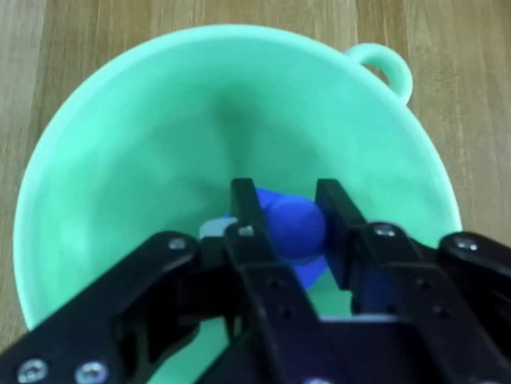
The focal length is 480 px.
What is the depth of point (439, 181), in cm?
16.9
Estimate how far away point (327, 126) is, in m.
0.206
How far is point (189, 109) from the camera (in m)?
0.223
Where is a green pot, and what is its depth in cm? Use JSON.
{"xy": [224, 103], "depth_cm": 22.4}
